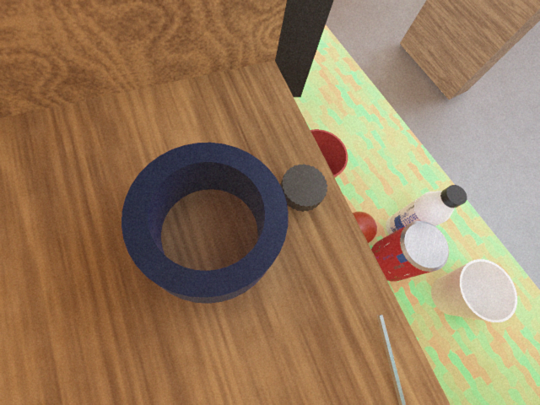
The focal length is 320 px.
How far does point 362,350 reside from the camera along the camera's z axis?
0.783 ft

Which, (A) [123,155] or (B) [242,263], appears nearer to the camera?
(B) [242,263]

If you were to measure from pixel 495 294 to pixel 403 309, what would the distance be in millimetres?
137

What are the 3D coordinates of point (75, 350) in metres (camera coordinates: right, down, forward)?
(-0.130, 0.099, 0.213)

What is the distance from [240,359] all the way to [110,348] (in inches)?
3.46

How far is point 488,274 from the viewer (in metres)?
0.499

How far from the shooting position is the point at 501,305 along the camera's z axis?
47.8 centimetres

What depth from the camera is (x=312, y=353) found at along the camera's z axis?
233 millimetres

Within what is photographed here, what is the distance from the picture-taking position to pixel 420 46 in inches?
64.73

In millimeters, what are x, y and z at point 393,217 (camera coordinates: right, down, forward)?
(215, 26, 556)

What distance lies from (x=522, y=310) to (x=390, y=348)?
479 millimetres

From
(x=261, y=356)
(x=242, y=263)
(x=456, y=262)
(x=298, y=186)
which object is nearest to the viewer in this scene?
(x=242, y=263)

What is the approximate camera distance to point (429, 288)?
546 mm

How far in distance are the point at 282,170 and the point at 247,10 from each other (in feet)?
0.444

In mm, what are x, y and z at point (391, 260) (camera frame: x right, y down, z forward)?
(183, 87, 483)

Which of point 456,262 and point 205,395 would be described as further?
point 456,262

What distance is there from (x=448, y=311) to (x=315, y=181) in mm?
397

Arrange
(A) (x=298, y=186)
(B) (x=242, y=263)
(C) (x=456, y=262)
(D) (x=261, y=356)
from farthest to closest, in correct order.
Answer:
(C) (x=456, y=262) → (A) (x=298, y=186) → (D) (x=261, y=356) → (B) (x=242, y=263)

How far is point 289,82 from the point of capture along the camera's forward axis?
46.1 centimetres

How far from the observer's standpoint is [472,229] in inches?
23.68

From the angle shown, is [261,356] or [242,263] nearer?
[242,263]

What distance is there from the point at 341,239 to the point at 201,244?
116 millimetres

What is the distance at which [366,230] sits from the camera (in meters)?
0.510
